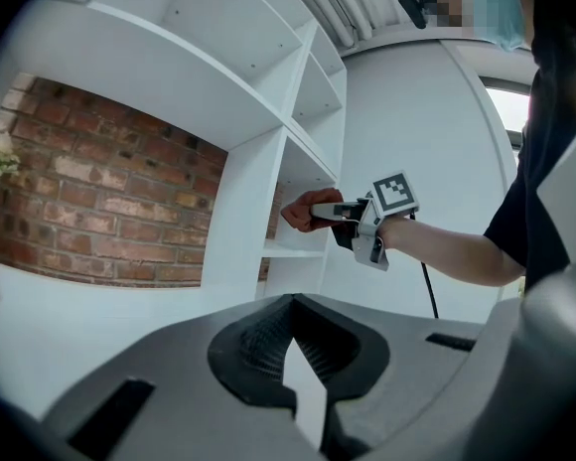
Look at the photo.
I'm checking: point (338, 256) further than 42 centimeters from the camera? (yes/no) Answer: Yes
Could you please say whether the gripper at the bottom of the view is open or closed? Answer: It looks slightly open
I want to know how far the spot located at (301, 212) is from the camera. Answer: 31.2 centimeters
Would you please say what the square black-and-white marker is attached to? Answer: The device on the person's hand
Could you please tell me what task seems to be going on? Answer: A person seems to be operating hand-held grippers near a white shelving unit.
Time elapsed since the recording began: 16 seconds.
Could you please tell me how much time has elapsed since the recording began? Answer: 16 seconds
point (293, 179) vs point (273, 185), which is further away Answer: Point (293, 179)
